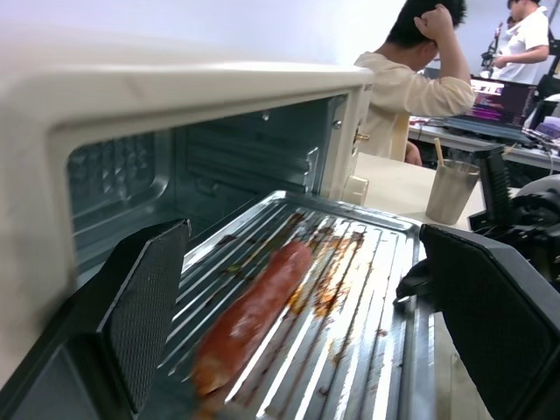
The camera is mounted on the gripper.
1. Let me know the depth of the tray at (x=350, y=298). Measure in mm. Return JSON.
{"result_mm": 257}
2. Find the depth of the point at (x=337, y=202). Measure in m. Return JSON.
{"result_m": 0.368}
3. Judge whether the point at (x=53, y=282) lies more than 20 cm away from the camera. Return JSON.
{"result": false}
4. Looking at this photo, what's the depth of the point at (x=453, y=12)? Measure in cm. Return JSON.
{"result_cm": 101.5}
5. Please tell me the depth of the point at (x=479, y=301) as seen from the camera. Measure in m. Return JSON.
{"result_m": 0.073}
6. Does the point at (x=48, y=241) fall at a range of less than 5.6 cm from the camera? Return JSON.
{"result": false}
